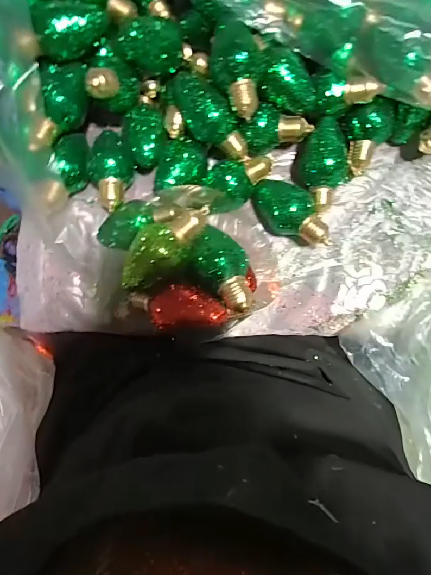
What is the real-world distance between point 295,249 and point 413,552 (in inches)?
12.56

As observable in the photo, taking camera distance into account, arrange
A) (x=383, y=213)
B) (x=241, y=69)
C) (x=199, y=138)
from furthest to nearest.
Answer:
(x=383, y=213) → (x=199, y=138) → (x=241, y=69)

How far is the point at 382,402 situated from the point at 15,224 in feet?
1.50

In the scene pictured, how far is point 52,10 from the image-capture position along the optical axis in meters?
0.36

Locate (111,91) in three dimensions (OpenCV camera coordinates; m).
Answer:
(-0.103, -0.194, 0.365)

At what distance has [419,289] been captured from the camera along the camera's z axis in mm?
406

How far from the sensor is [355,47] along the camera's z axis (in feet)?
1.28

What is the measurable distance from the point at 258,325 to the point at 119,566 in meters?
0.29

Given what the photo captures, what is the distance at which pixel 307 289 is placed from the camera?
41.6 centimetres

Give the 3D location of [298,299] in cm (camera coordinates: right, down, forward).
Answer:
(9.4, 1.4, 41.7)

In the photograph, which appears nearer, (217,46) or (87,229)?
(217,46)

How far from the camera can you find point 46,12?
362mm

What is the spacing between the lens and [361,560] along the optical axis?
5.55 inches

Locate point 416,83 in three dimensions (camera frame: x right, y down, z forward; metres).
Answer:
(0.195, -0.198, 0.358)

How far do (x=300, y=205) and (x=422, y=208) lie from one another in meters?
0.15

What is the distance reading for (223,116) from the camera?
37.1 cm

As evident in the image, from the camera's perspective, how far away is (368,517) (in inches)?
6.08

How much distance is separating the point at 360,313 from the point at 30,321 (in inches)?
14.77

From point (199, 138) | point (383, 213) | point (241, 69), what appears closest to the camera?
point (241, 69)

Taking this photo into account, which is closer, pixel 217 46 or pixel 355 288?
pixel 217 46

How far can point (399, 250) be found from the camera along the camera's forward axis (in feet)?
1.37

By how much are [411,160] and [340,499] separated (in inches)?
15.90

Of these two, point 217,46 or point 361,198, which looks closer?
point 217,46
